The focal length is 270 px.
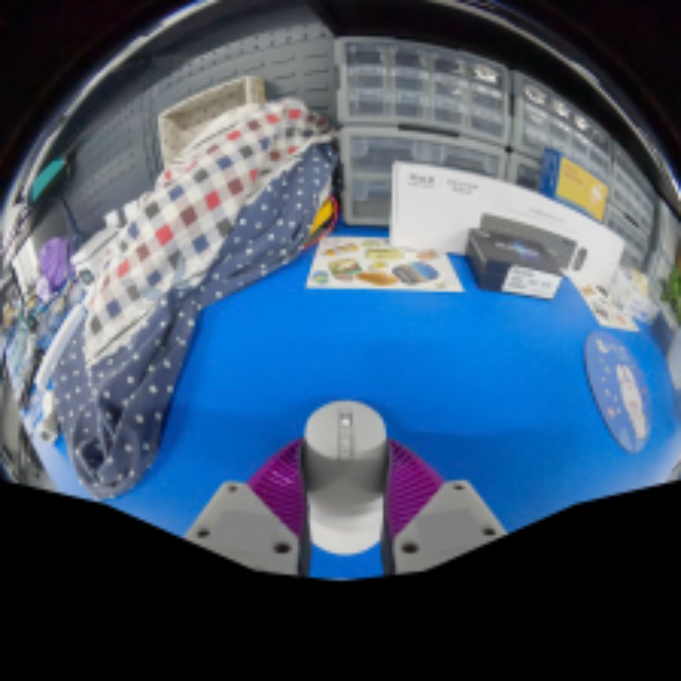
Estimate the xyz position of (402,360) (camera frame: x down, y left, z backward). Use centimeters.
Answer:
(2.0, -6.0, -25.5)

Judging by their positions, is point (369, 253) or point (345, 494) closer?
point (345, 494)

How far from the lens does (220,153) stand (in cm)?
25.1

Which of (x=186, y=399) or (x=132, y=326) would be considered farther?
(x=132, y=326)

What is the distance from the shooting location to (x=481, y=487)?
16.4 centimetres

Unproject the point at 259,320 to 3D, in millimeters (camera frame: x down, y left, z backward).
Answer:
(-22, 95, -302)

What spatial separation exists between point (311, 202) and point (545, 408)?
39.1 centimetres

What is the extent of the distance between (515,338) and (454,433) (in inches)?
5.96

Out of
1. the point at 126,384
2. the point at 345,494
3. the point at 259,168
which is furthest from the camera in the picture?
the point at 259,168

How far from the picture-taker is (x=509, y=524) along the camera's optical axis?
0.14 meters

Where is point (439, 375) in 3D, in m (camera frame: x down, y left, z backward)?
(0.034, -0.093, -0.240)

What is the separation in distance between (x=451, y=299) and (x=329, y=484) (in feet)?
0.89

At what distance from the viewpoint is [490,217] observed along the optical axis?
0.33 metres

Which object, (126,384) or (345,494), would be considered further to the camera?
(126,384)

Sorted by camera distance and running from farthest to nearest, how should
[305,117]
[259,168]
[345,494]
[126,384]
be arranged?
[305,117], [259,168], [126,384], [345,494]

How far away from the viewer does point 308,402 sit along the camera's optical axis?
0.746 feet

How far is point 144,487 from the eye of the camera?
0.528 ft

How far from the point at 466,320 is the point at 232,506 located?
29.5 centimetres

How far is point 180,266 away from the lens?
0.27m

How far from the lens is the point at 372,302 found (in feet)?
1.03

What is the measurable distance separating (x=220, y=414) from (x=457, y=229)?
400mm

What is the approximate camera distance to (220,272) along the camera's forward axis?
12.34 inches

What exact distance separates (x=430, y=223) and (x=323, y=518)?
38.9 centimetres
